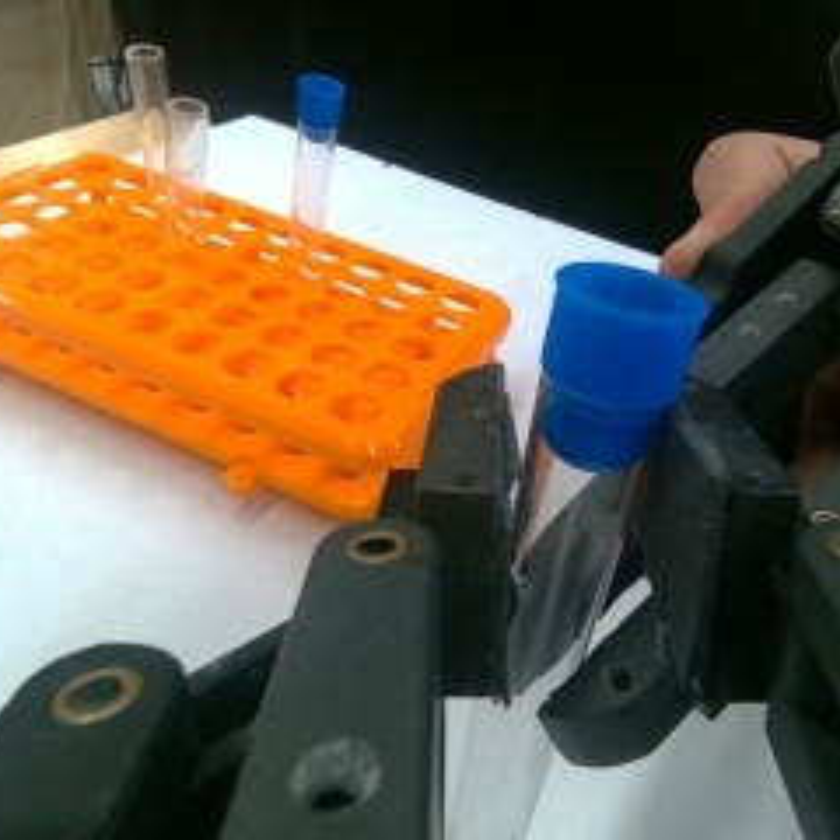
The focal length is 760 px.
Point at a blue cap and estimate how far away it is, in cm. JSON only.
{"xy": [621, 383], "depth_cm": 8.3}
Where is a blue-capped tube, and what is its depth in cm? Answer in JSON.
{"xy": [624, 316], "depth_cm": 8.0}
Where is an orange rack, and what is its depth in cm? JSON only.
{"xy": [274, 355], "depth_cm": 28.1}
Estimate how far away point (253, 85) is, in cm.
136.1
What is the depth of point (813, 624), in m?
0.065
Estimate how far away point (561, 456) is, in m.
0.090
